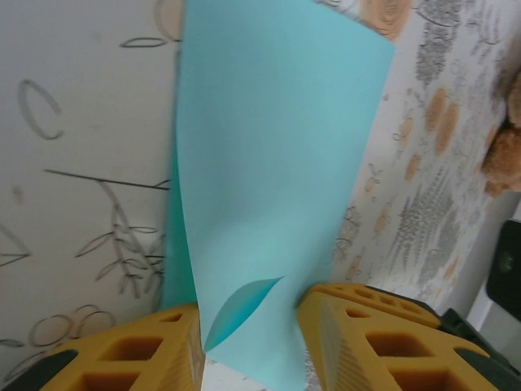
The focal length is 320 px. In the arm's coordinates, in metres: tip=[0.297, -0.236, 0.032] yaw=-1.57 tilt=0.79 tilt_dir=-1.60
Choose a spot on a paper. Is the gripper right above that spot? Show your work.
Paper: pixel (282, 77)
Where the gripper would land: (215, 278)
Offset right in the image ~ 0.032 m
Offset up in the image ~ 0.061 m
Image right, in the arm's axes = (cos(yaw), sin(yaw)) = (cos(-1.57), sin(-1.57)) = (0.001, -1.000)
Image up, in the arm's axes = (-sin(yaw), cos(yaw)) = (1.000, 0.001)
Move = offset right * image right + offset up * image up = 0.032 * (0.001, -1.000) + 0.061 * (1.000, 0.001) = (0.061, -0.032) m
New position = tip + move = (0.297, -0.236) + (0.061, -0.032) = (0.358, -0.268) m
Distance to move = sqrt(0.061**2 + (-0.032)**2) = 0.069 m
Lined up (within 0.02 m)? 0.069 >= 0.02, so no
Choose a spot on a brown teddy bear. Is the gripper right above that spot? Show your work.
Brown teddy bear: pixel (501, 164)
Where the gripper would land: (215, 278)
Offset right in the image ~ 0.399 m
Offset up in the image ~ -0.069 m, ignoring height (the point only appears above the landing spot because of the viewpoint)
Image right, in the arm's axes = (cos(yaw), sin(yaw)) = (cos(-1.57), sin(-1.57)) = (0.001, -1.000)
Image up, in the arm's axes = (-sin(yaw), cos(yaw)) = (1.000, 0.001)
Move = offset right * image right + offset up * image up = 0.399 * (0.001, -1.000) + (-0.069) * (1.000, 0.001) = (-0.069, -0.399) m
New position = tip + move = (0.297, -0.236) + (-0.069, -0.399) = (0.228, -0.635) m
Distance to move = sqrt((-0.069)**2 + (-0.399)**2) = 0.405 m
Lined up (within 0.02 m)? 0.405 >= 0.02, so no
